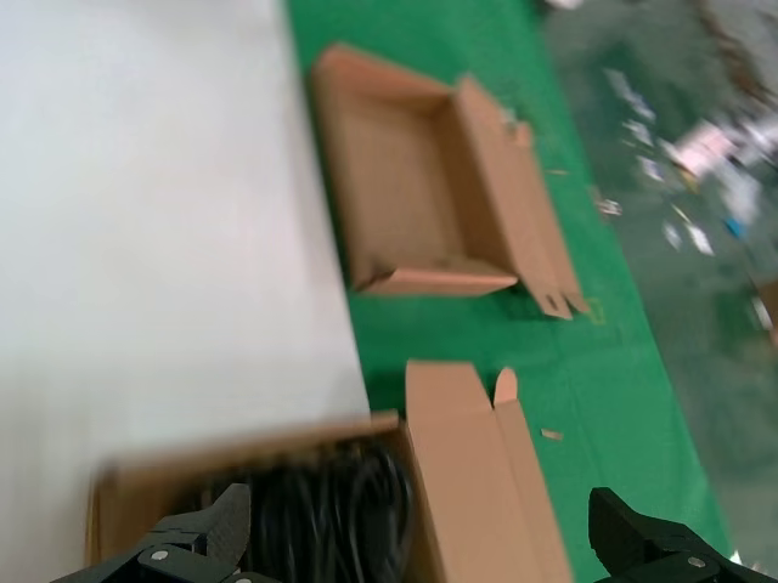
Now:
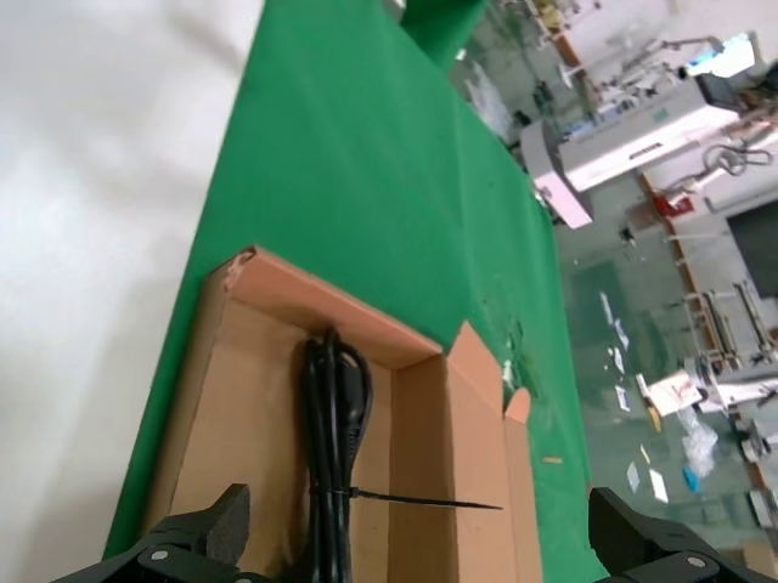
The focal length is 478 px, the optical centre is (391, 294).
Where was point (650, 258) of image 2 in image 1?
[669, 19]
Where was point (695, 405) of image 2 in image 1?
[732, 157]
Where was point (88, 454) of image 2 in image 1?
[297, 158]
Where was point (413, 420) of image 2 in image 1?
[449, 139]
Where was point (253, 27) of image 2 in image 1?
out of view
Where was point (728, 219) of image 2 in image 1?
out of view
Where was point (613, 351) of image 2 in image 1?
[638, 128]
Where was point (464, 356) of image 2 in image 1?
[471, 95]
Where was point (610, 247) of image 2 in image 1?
[620, 18]
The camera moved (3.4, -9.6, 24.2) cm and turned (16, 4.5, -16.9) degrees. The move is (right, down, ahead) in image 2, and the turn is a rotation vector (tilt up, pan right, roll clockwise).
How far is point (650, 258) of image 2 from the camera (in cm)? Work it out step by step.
Match in image 1: (669, 19)
Lens distortion: small
With the camera's turn undone = (669, 19) rotated by (-16, -4.5, 16.9) degrees = (641, 254)
Shift in x = 641 − 650 = -9 px, too small to triangulate
Depth by eye ≈ 488.6 cm
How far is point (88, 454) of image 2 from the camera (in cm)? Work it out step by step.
Match in image 1: (297, 158)
Lens distortion: small
With the camera's turn undone = (297, 158) rotated by (-16, -4.5, 16.9) degrees = (286, 266)
Shift in x = 286 − 88 = 198 px
Pixels from centre = 286 − 391 = -105 px
Depth = (focal length × move right − pixels from centre × move ahead) / shift = (478 × 3.4 − (-105) × 24.2) / 198 = (1625.2 − (-2541)) / 198 = 4166.2 / 198 = 21.0 cm
